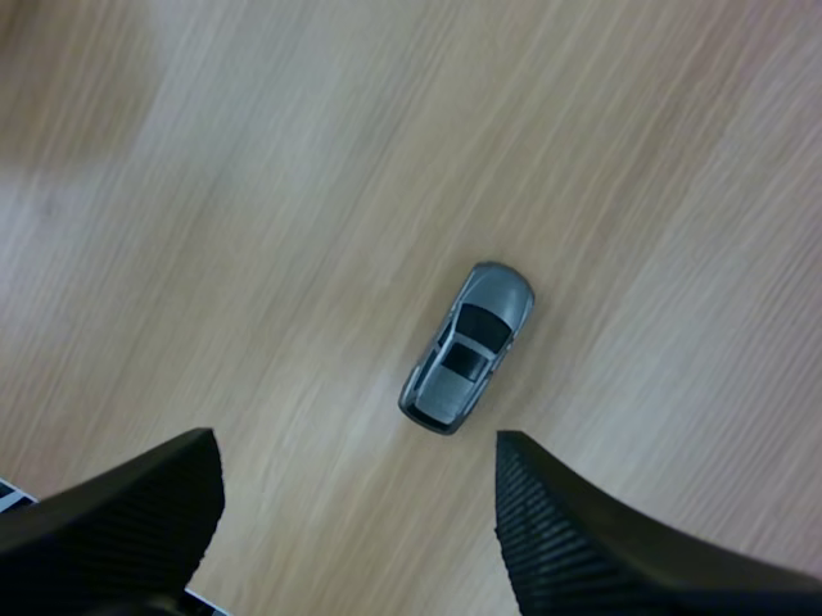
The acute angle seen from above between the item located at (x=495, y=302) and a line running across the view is 60 deg.
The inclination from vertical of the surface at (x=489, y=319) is 69 deg.
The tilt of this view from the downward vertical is 8 deg.
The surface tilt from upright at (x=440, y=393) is 84 deg.
